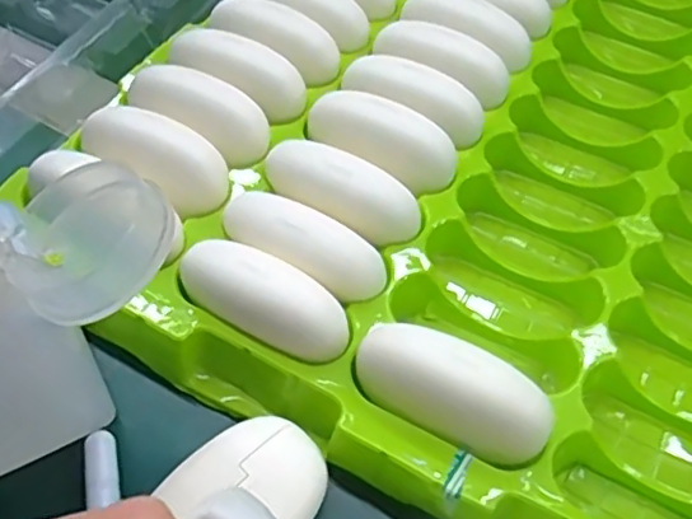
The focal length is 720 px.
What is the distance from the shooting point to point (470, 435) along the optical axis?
9.53 inches

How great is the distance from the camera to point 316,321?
0.249 m

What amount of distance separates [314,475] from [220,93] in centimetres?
16.4

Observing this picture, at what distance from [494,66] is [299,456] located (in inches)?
7.92

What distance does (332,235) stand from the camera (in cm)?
26.8

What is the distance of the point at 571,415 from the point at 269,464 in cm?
10.4

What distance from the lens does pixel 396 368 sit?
24.6cm

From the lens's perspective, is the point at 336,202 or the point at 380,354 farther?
the point at 336,202

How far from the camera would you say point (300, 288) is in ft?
0.806

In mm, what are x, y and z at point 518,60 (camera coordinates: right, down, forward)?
(86, -99, 358)

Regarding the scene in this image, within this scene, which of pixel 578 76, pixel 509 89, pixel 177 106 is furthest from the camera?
pixel 578 76

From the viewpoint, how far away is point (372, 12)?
1.230 feet

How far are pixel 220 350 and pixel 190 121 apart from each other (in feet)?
0.360

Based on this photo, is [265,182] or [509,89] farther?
[509,89]

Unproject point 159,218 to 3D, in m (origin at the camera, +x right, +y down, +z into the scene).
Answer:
(-0.047, -0.010, 0.181)

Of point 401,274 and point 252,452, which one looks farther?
point 401,274

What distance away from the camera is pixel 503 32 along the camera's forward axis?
0.358 meters

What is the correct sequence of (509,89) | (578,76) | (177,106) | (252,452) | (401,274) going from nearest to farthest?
1. (252,452)
2. (401,274)
3. (177,106)
4. (509,89)
5. (578,76)

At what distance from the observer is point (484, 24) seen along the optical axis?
0.358 meters

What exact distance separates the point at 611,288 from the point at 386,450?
0.111 m

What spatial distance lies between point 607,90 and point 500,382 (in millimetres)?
217

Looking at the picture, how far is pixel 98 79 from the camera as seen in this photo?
37.1 centimetres

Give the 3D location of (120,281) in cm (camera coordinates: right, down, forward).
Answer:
(-5.5, 0.5, 17.6)
